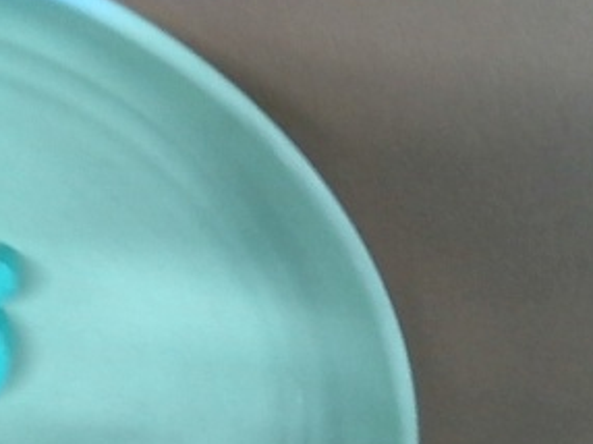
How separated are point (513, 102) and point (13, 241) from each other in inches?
3.70

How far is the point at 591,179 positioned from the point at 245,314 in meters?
0.07

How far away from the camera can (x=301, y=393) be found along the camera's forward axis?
0.499 ft

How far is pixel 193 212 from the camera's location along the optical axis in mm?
137

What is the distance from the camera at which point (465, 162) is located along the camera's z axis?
157mm

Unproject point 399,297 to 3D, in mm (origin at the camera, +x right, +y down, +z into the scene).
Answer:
(20, 15, 163)

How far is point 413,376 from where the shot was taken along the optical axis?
0.17 m

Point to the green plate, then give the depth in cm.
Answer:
(212, 223), 13.8 cm

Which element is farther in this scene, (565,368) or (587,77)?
(565,368)

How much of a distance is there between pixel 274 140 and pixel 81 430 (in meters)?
0.07

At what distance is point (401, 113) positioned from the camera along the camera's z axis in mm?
151

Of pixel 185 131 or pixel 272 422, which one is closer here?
pixel 185 131

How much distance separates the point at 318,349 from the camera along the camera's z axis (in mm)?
147

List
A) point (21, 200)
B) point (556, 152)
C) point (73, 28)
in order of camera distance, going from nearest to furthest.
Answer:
point (73, 28)
point (21, 200)
point (556, 152)

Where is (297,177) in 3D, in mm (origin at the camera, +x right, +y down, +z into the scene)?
(0, -6, 122)

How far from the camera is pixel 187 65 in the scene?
0.384 ft

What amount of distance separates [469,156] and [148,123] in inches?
2.46

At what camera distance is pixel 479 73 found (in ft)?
0.50
